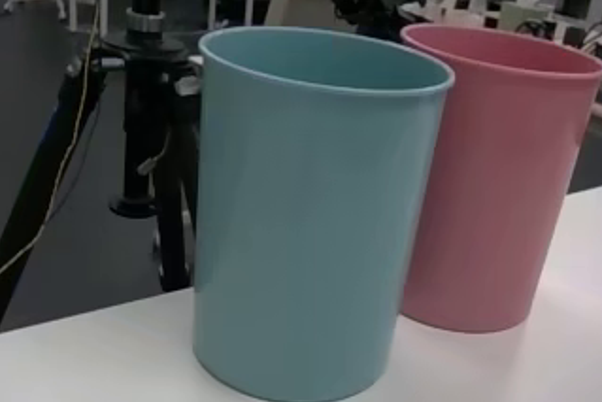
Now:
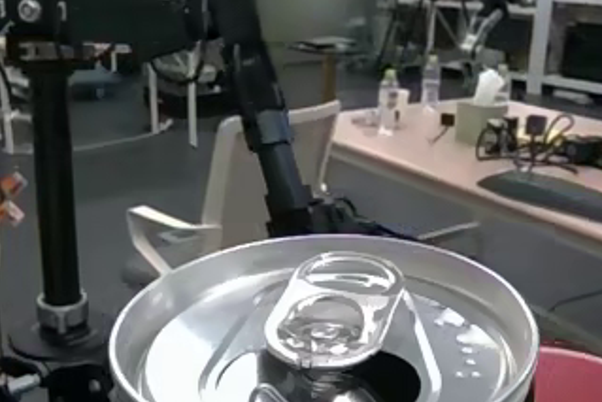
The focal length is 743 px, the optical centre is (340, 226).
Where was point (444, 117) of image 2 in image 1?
[488, 21]
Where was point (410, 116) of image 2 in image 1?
[456, 17]
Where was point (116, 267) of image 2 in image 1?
hidden
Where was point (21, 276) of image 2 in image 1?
hidden
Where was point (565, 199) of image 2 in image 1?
hidden
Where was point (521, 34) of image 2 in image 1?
out of view
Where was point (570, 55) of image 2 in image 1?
out of view
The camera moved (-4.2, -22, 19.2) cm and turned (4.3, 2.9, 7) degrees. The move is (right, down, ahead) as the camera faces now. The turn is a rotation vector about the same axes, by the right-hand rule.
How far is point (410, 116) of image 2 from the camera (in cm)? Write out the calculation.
Same point in image 1: (456, 17)
Lens distortion: small
Corrected for the turn = (456, 17) rotated by (-4.3, -2.9, -7) degrees = (394, 67)
Parallax in y = 67 - 116 = -49 px
Pixels from centre = 67 - 226 = -159 px
Depth = (focal length · move down - pixels from centre · move ahead) / parallax = (743 · (-22) - (-159) · 19.2) / (-49) = (-16346 - (-3052.8)) / (-49) = -13293.2 / (-49) = 271.3 cm
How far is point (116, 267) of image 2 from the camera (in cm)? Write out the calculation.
Same point in image 1: hidden, so can't triangulate
Depth ≈ 316.8 cm
